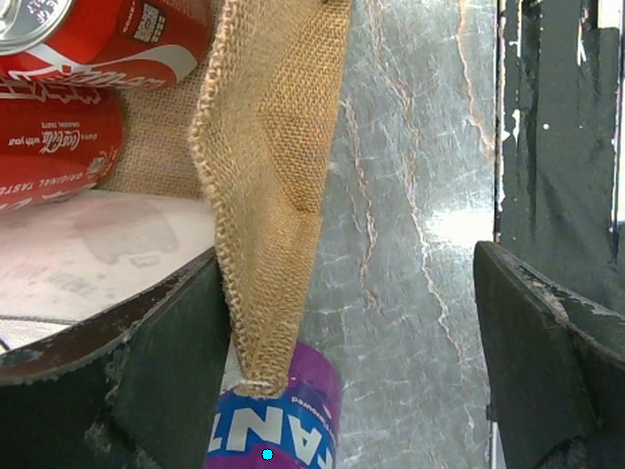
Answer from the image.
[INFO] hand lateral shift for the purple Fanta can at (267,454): 1.2 inches to the left.
